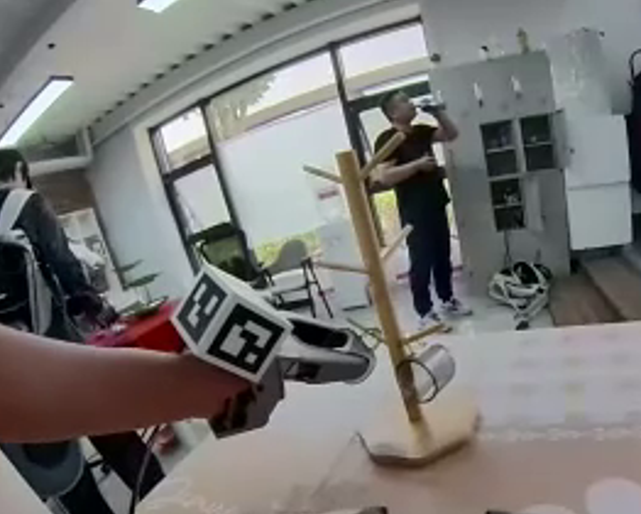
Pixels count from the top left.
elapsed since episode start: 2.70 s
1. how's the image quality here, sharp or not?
soft and a bit blurry
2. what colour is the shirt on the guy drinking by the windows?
His shirt is black.
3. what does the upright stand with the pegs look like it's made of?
light wood
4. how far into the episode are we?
We're 2.70 s into the episode.
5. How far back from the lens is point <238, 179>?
About 453 cm
